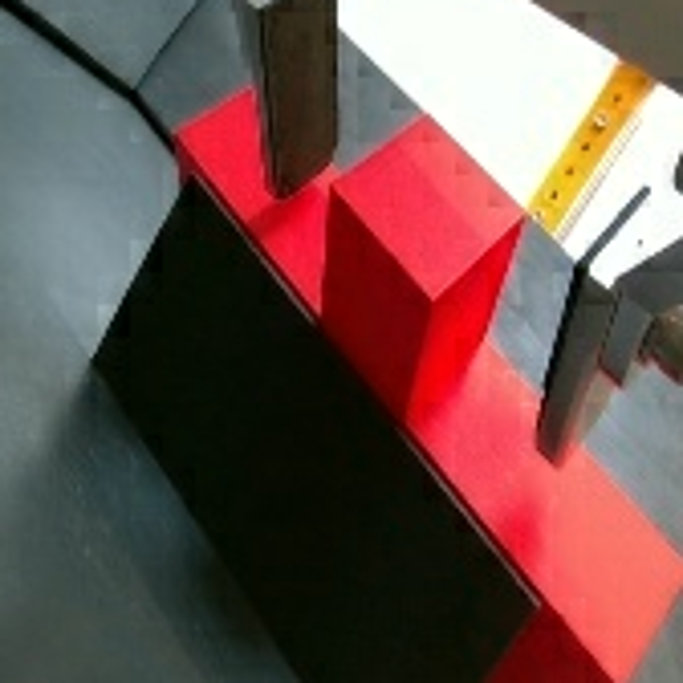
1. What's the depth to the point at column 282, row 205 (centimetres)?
17.2 centimetres
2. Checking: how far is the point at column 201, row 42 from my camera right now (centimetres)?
53.6 centimetres
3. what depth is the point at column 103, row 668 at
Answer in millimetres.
107 millimetres
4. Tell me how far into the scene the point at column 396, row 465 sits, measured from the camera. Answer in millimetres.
141 millimetres
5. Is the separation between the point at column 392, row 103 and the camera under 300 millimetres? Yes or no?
no
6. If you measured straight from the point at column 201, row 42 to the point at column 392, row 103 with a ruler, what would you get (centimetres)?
15.9 centimetres
